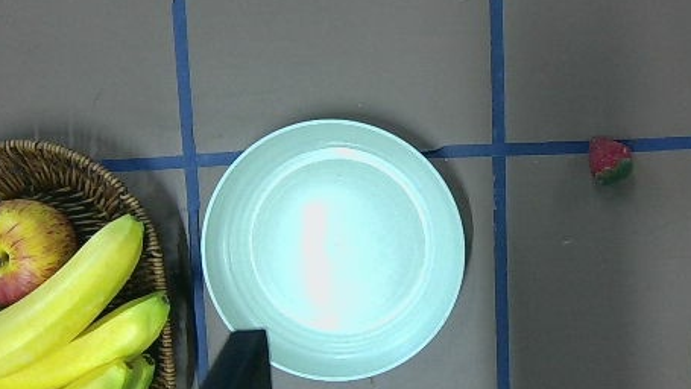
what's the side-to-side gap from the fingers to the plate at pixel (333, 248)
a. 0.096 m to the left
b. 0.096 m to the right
a

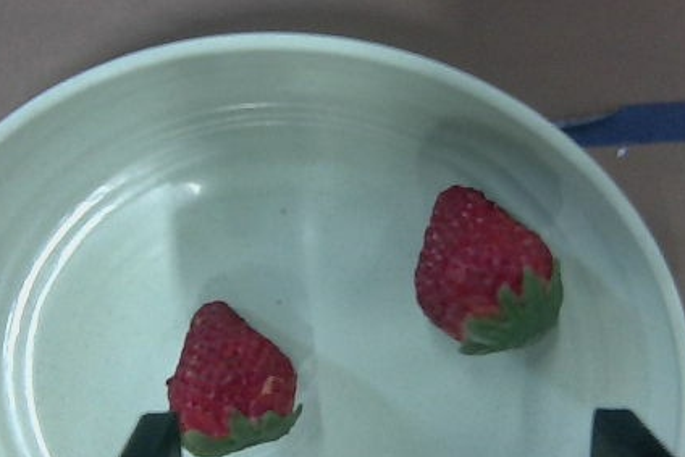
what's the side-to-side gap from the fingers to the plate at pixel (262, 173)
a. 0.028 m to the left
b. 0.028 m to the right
a

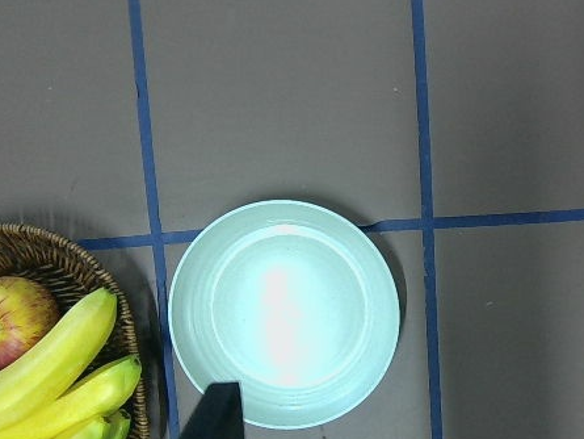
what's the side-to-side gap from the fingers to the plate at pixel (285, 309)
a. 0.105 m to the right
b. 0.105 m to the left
b

